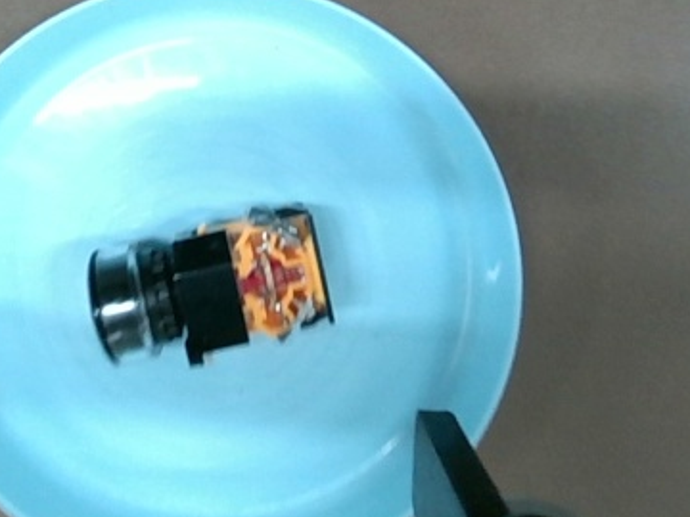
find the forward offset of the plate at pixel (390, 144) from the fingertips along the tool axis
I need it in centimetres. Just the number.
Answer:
6.8
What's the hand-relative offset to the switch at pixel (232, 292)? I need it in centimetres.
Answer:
right 0.8, up 2.4, forward 4.8
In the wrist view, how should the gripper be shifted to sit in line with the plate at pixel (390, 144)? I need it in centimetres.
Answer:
right 5.5, up 6.5
